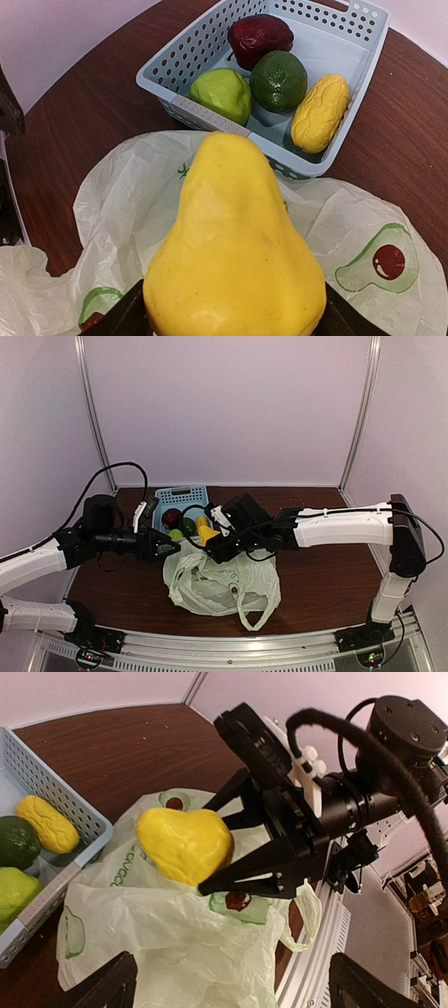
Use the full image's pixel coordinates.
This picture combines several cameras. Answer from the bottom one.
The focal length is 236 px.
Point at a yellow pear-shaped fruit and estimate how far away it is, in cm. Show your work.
Location: (184, 844)
Opposite edges: (161, 807), (212, 873)
Apparent size = sqrt((212 - 161)^2 + (873 - 807)^2) = 83 px
Actual size: about 6.1 cm
Distance = focal length * actual size / apparent size = 236 * 6.1 / 83 = 17.3 cm
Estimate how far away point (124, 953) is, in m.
0.088
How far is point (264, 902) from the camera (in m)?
0.181
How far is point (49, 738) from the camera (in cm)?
34.7
